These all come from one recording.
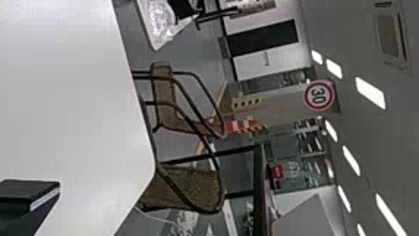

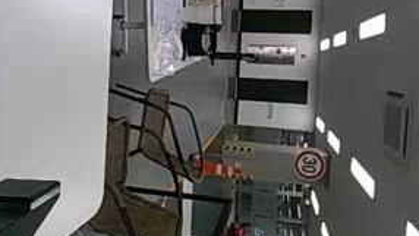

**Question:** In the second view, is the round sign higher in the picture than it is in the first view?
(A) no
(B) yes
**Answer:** (A)

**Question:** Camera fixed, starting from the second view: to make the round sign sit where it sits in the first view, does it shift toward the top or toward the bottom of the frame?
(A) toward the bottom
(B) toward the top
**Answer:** (B)

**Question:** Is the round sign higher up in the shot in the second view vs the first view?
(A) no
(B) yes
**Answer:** (A)

